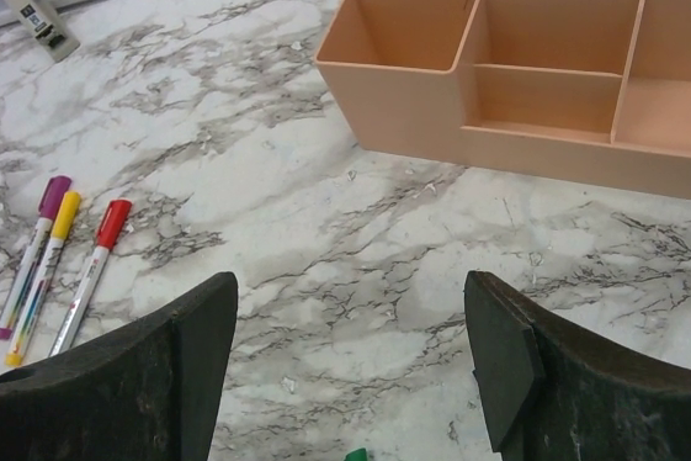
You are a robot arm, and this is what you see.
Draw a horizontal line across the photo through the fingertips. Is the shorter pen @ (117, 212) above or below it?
above
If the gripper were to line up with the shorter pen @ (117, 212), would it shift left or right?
left
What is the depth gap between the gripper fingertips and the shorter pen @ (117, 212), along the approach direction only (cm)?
16.8cm
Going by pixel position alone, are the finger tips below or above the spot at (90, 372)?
above
